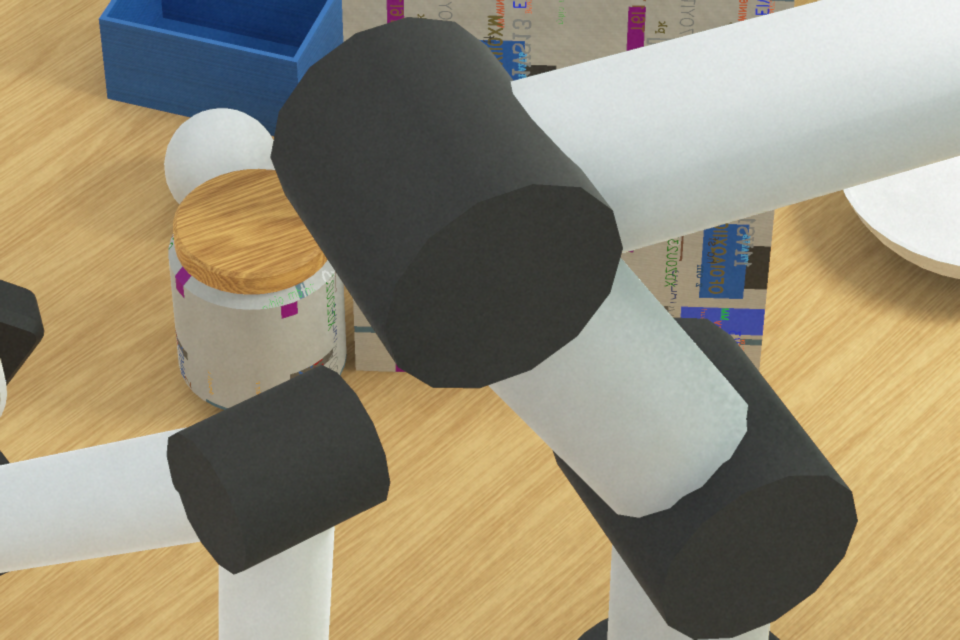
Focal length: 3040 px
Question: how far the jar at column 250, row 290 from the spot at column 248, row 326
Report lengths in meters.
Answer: roughly 0.02 m

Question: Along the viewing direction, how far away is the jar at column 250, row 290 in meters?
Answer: roughly 1.50 m

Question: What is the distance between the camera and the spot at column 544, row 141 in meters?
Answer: roughly 1.07 m

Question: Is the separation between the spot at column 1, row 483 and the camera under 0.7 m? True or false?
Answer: false

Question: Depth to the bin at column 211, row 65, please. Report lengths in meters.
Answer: roughly 1.70 m

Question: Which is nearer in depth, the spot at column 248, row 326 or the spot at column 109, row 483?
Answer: the spot at column 109, row 483

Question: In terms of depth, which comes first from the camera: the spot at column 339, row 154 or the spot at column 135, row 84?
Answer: the spot at column 339, row 154

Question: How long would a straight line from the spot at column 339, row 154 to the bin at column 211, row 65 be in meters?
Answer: roughly 0.63 m

